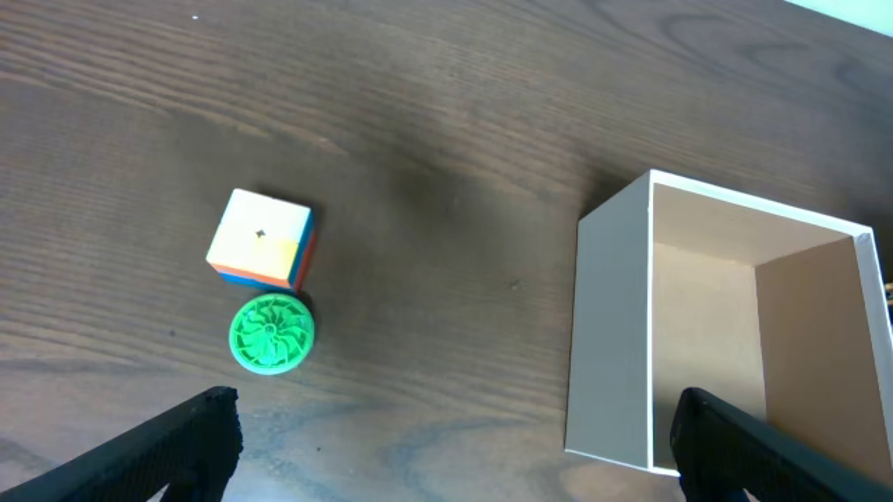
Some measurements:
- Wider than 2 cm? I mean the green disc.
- Yes
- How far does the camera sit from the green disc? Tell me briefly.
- The green disc sits about 29 cm away.
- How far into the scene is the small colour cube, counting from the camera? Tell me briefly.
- That's 28 cm.
